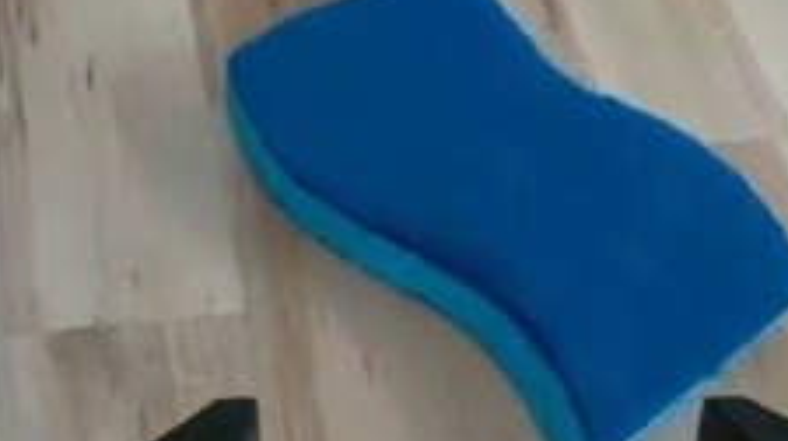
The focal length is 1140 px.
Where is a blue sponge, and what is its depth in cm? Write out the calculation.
Position in the image: (527, 204)
Edge pixels: (318, 9), (704, 379)
Apparent span = sqrt((704 - 318)**2 + (379 - 9)**2) = 535 px
Actual span ~ 10.4 cm
Depth = focal length * actual span / apparent span = 1140 * 10.4 / 535 = 22.2 cm
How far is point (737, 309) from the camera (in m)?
0.21
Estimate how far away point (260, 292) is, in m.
0.21
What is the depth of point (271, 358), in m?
0.20
